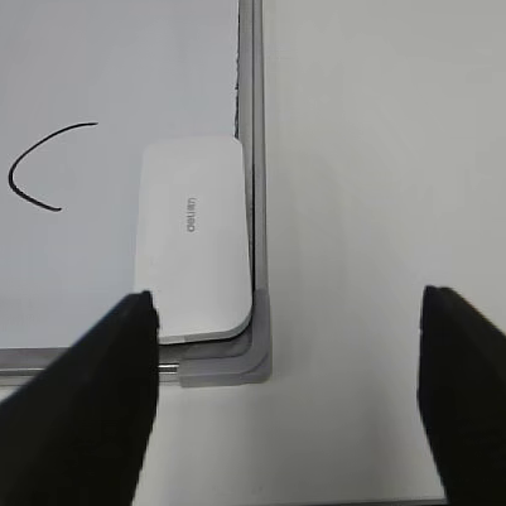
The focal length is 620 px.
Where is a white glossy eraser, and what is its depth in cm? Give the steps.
Position in the image: (193, 263)
Opposite edges: (137, 243), (247, 237)
Apparent size = √((247 − 137)² + (243 − 237)²) = 110 px
True size ≈ 6.2 cm
Depth = focal length × true size ÷ apparent size = 620 × 6.2 ÷ 110 = 34.9 cm
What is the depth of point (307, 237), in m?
0.381
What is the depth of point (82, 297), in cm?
35.2
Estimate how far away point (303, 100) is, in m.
0.450
